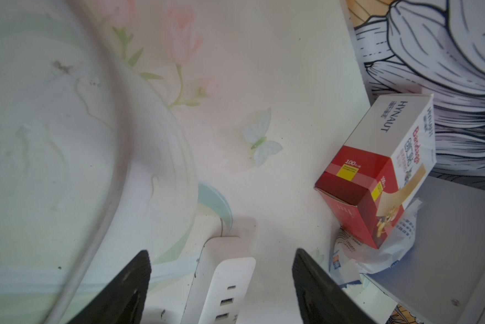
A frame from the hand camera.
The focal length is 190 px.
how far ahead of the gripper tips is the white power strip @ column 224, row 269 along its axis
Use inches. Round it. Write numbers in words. one inch
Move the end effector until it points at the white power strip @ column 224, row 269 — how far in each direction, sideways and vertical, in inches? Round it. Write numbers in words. zero inches right, then two inches down
